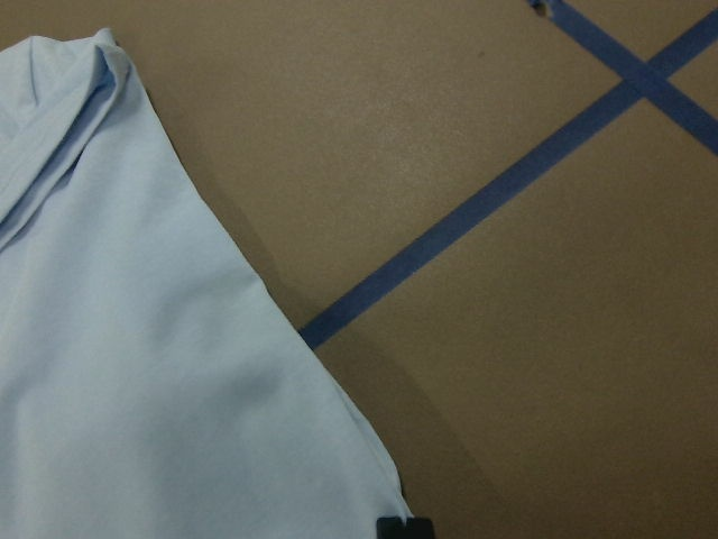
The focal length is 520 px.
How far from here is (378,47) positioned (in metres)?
0.23

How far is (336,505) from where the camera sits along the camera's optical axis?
17.2cm

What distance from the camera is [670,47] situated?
0.19 metres

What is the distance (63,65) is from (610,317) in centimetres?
28.7

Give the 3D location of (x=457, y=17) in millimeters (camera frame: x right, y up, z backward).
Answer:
(41, 107, -222)

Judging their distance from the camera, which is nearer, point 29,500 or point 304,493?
point 304,493

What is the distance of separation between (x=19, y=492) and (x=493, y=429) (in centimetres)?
18.7

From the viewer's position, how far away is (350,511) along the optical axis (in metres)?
0.17

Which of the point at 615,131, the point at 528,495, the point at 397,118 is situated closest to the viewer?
the point at 528,495

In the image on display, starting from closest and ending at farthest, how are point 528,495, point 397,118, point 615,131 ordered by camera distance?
point 528,495, point 615,131, point 397,118

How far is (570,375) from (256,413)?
10.9cm

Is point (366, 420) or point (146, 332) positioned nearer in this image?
point (366, 420)

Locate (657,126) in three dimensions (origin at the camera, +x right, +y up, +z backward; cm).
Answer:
(10.7, 5.1, -18.6)

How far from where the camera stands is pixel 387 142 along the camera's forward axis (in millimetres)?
213

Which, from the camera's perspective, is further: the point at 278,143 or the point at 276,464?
the point at 278,143

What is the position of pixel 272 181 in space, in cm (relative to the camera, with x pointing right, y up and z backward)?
(-3.8, 3.7, -22.1)

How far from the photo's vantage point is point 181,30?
26.4cm

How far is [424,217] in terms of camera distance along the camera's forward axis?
199 mm

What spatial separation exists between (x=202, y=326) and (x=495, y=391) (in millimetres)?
112

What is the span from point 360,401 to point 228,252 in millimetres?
81

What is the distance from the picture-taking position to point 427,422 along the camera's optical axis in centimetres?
17.6

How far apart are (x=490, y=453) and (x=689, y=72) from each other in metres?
0.15

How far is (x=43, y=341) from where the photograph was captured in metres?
0.22
